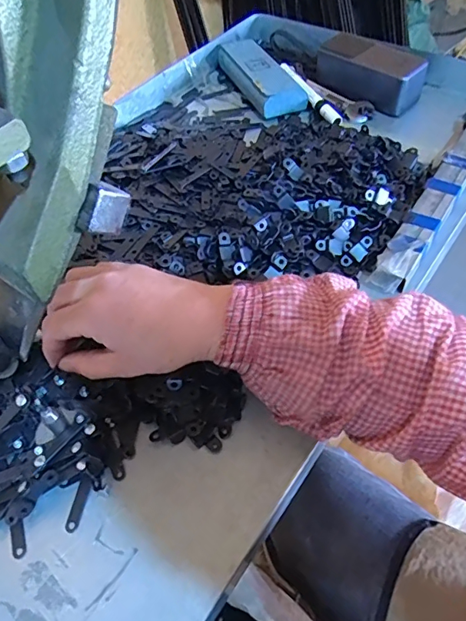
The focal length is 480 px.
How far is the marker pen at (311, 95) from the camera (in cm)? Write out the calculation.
Opposite edges: (280, 64), (340, 124)
True size across the line of sight ~ 10.6 cm
Apparent size = sqrt((340 - 280)**2 + (124 - 64)**2) = 85 px
Distance = focal length * true size / apparent size = 480 * 10.6 / 85 = 59.9 cm
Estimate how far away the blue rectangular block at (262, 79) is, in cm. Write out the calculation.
Opposite edges: (227, 42), (292, 113)
True size across the line of sight ~ 12.5 cm
Apparent size = sqrt((292 - 227)**2 + (113 - 42)**2) = 96 px
Distance = focal length * true size / apparent size = 480 * 12.5 / 96 = 62.5 cm
